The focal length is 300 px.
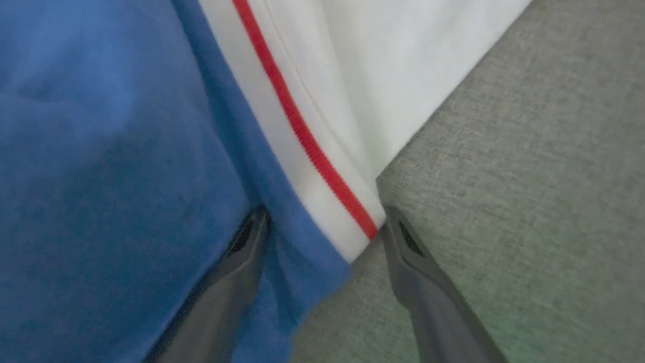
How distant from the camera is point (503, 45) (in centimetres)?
9.7

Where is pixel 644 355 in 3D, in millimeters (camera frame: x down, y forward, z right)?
(51, 83, 95)

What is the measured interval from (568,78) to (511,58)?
0.018 metres

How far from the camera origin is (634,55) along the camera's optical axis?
0.089 metres

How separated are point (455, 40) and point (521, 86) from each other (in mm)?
26

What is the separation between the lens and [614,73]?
0.295 ft

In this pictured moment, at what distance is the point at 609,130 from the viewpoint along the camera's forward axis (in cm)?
8.9

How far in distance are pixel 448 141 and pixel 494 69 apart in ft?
0.091

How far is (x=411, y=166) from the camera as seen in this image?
0.102m

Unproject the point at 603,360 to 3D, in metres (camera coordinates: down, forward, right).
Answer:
(0.053, 0.085, 0.083)

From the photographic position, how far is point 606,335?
8.5 cm

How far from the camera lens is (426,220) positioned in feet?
0.325

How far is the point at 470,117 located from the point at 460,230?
0.121 ft

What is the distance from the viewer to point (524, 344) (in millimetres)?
90

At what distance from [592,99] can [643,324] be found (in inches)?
2.70

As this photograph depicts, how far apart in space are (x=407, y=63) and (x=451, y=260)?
67mm

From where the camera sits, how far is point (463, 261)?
9.6cm

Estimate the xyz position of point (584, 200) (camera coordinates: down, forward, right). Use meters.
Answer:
(0.006, 0.088, 0.079)
